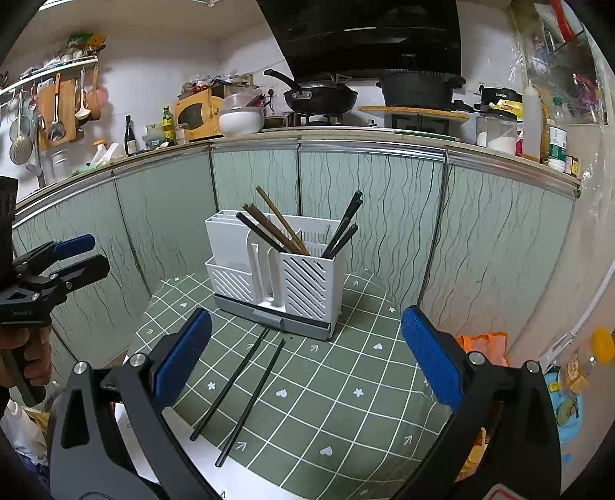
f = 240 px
pixel (412, 127) camera distance	785 mm.
pixel (324, 315) z distance from camera	366 mm.
pixel (210, 111) camera depth	1038 mm.
sensor-to-pixel (305, 437) distance	232 mm.
